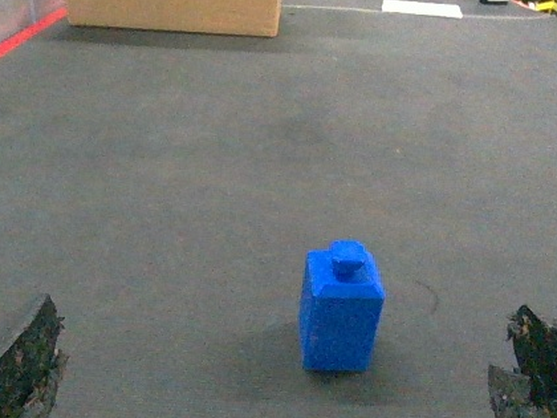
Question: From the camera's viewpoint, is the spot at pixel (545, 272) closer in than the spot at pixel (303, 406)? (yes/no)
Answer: No.

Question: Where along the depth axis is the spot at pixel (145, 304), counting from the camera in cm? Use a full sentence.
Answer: From the lens, the spot at pixel (145, 304) is about 42.0 cm away.

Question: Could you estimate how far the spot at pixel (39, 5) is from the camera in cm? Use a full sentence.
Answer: From where the picture was taken, the spot at pixel (39, 5) is about 119.2 cm away.

